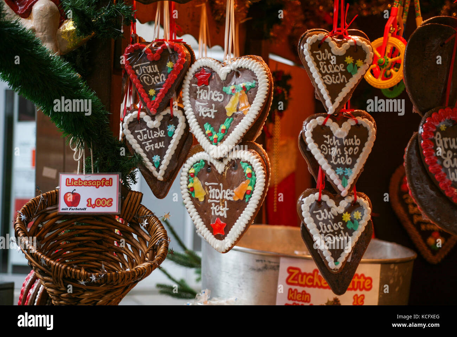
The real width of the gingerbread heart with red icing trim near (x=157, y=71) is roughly 0.4 ft.
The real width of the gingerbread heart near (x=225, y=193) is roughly 0.7 ft.
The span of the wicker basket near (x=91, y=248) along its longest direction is 1.0 ft.
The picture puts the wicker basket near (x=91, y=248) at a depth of 4.4 ft.
